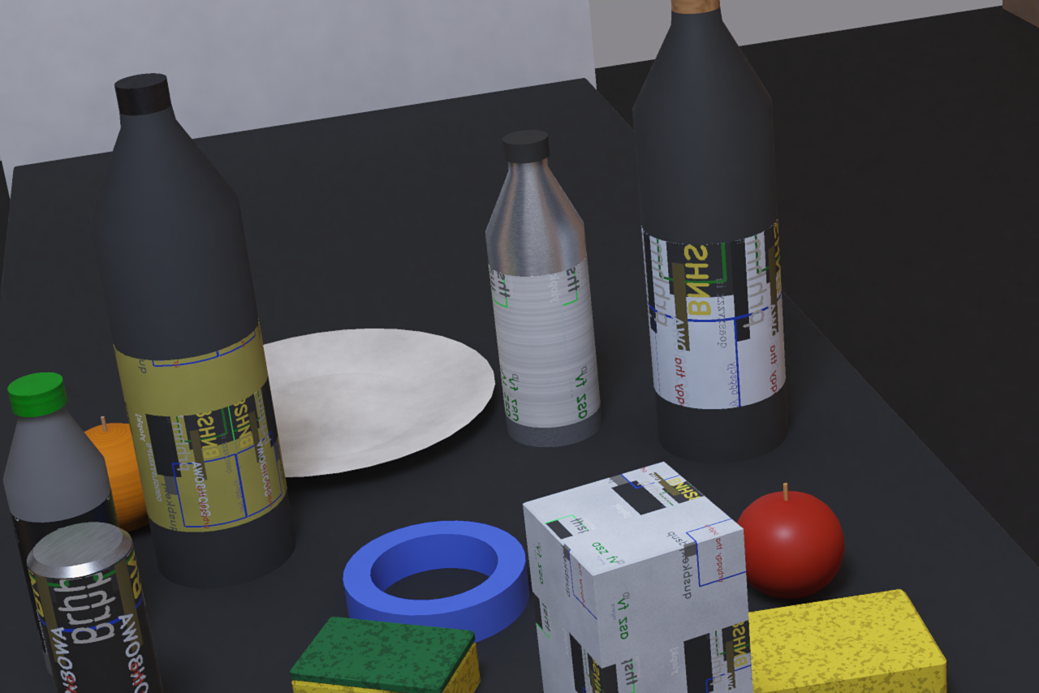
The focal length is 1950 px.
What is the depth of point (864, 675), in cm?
98.0
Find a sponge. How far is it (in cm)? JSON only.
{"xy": [387, 659], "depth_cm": 104.3}
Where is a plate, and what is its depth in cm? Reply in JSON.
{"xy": [370, 396], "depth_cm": 142.2}
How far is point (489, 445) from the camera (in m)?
1.340
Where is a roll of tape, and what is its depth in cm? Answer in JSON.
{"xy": [440, 553], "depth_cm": 118.8}
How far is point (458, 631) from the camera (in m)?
1.061
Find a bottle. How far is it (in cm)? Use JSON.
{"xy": [541, 302], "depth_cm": 128.4}
